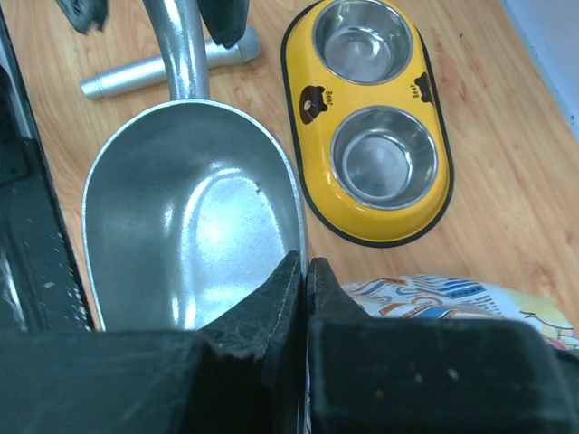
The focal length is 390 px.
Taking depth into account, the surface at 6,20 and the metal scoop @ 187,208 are 582 mm apart.
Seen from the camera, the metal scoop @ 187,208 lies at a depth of 164 mm.
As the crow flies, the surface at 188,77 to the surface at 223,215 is 55 mm.
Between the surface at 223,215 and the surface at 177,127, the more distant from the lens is the surface at 223,215.
